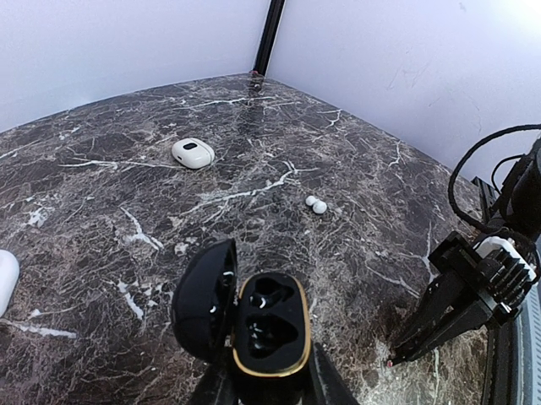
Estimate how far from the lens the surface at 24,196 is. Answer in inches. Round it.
10 inches

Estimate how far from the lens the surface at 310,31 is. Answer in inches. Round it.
29 inches

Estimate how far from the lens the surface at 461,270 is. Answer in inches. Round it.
8 inches

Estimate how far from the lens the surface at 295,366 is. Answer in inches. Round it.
3 inches

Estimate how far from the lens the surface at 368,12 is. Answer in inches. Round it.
25 inches

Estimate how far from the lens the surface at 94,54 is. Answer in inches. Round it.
17 inches

